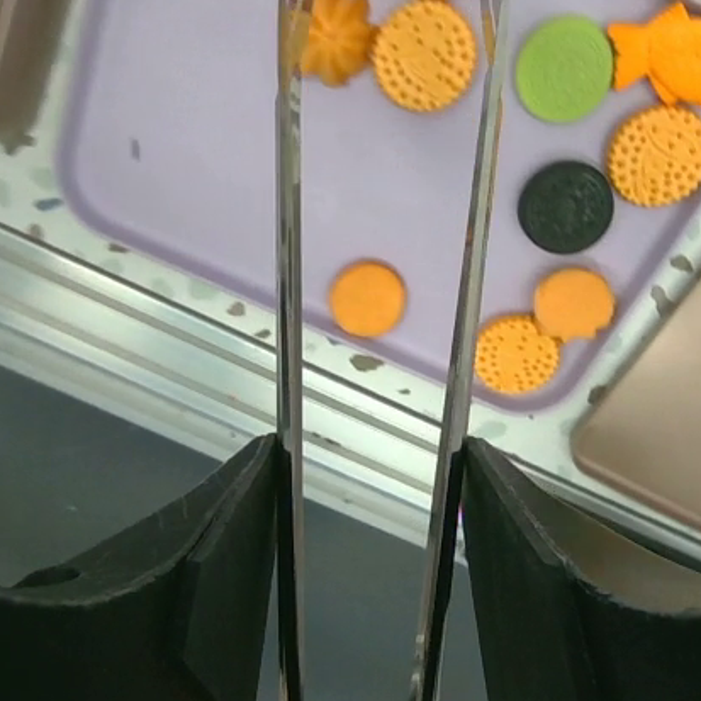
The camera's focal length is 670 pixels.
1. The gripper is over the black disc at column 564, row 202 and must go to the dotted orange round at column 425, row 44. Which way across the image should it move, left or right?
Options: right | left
left
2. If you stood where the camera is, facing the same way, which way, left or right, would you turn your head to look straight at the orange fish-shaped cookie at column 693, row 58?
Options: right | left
right
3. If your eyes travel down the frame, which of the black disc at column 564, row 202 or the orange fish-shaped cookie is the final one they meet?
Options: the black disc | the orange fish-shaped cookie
the black disc
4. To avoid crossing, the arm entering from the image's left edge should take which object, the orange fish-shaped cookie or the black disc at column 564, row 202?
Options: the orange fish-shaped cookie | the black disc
the black disc
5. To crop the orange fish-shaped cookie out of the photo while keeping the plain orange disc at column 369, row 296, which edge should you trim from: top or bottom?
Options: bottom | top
top
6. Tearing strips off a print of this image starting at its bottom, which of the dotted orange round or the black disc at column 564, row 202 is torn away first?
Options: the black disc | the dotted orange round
the black disc
